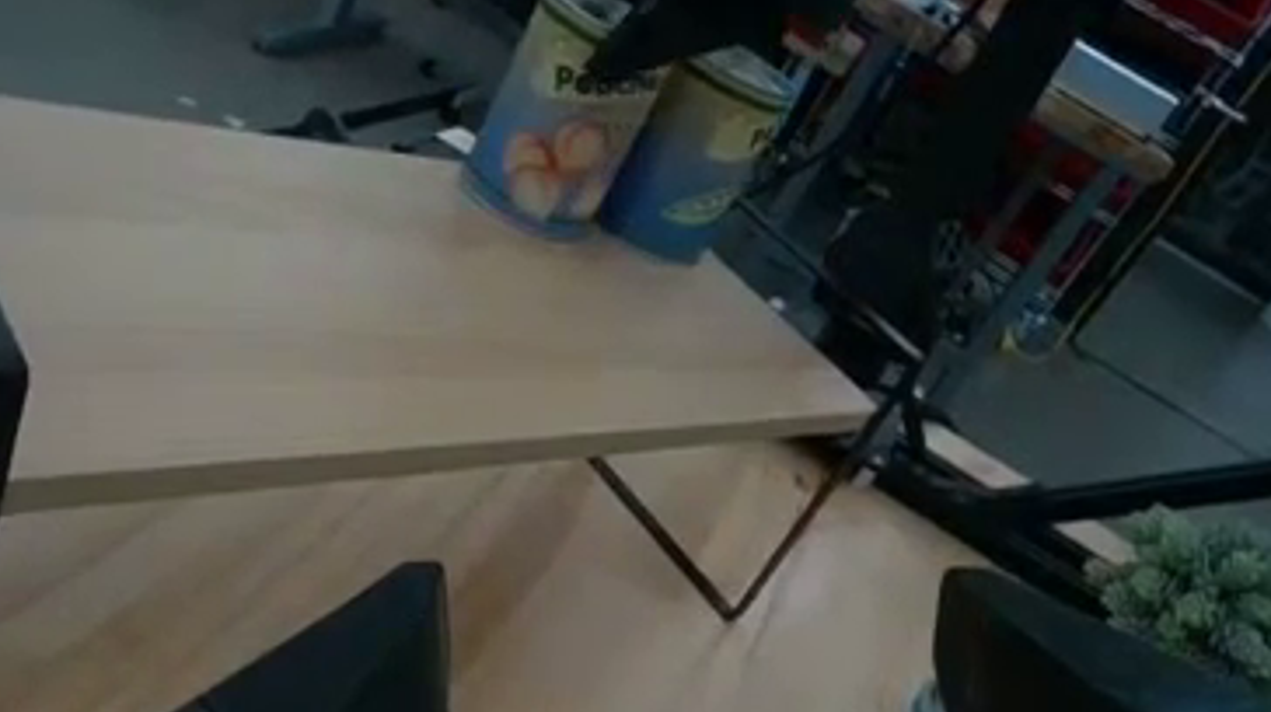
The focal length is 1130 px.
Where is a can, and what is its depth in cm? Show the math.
Pixel: (567, 116)
Edge pixels: (504, 82), (635, 142)
Size in pixels = sqrt((635 - 504)^2 + (142 - 82)^2) = 144 px
Actual size ≈ 6.3 cm
Depth = focal length * actual size / size in pixels = 1130 * 6.3 / 144 = 49.4 cm
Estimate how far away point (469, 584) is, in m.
0.537
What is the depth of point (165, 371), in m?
0.319
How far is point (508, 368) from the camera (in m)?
0.407
